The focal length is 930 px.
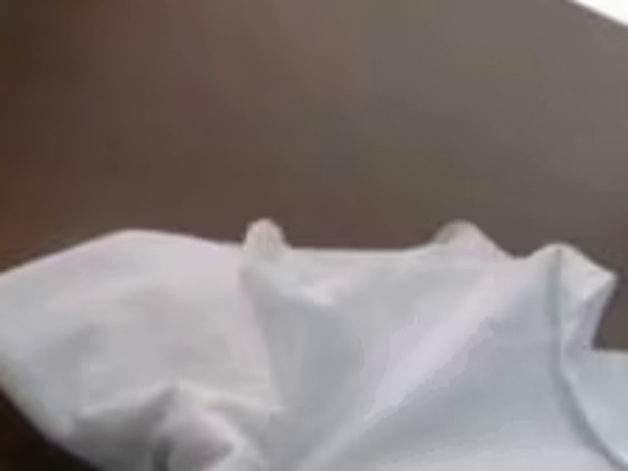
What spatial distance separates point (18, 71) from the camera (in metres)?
0.326

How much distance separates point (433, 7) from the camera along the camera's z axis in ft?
1.908

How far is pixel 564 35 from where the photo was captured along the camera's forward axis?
700 millimetres

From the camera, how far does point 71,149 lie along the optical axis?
0.323 meters

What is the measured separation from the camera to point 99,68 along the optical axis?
35.4cm

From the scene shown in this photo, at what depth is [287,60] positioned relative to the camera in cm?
44.4
